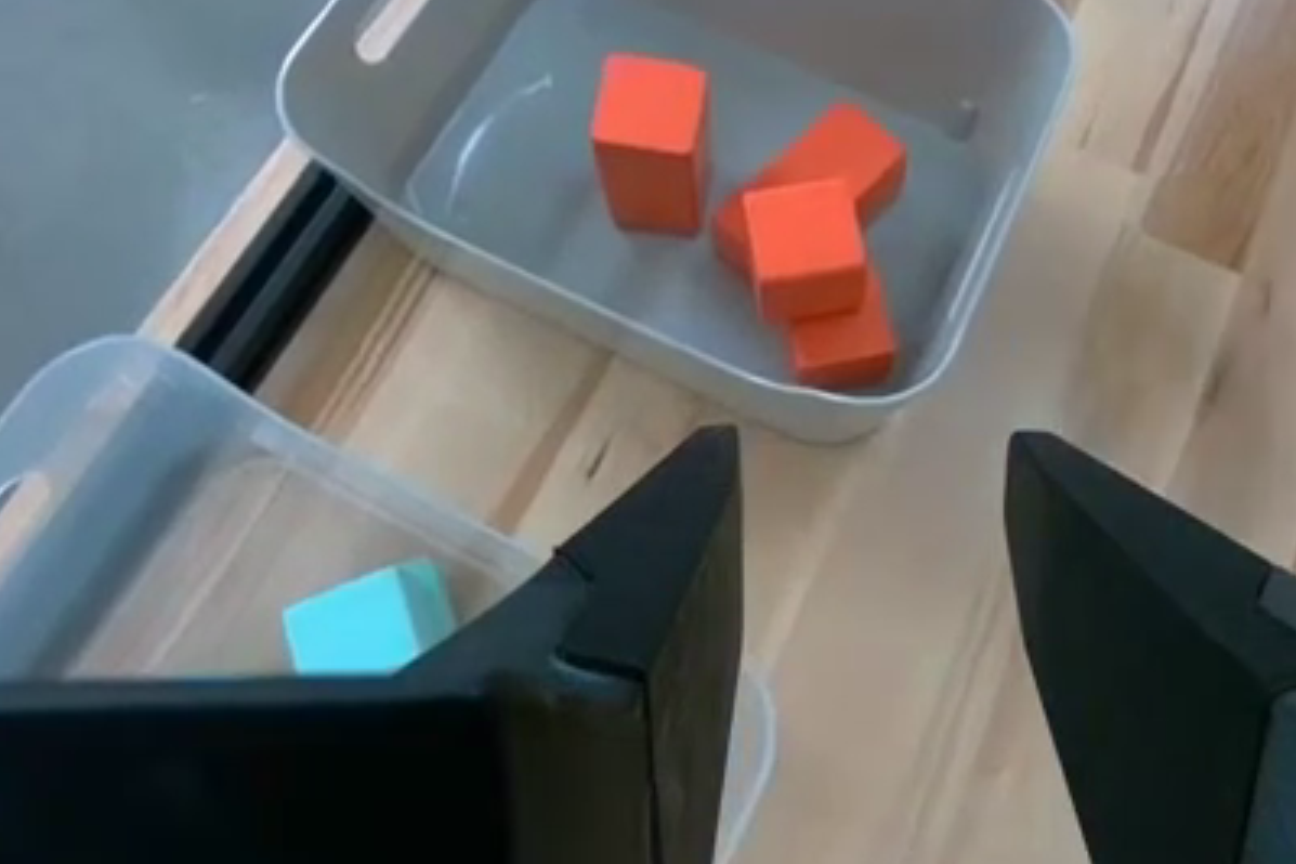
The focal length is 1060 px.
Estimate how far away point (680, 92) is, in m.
0.303
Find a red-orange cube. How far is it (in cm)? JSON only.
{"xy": [654, 92], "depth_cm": 30.3}
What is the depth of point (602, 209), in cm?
35.4
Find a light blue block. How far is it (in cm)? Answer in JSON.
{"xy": [365, 628], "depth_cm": 25.9}
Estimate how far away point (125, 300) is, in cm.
123.2
